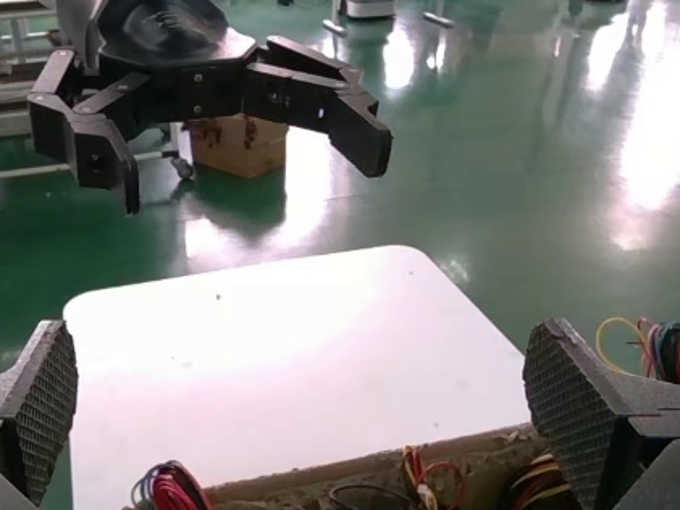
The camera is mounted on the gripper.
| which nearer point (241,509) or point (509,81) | point (241,509) |
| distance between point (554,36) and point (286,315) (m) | 5.147 |
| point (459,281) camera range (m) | 2.438 |
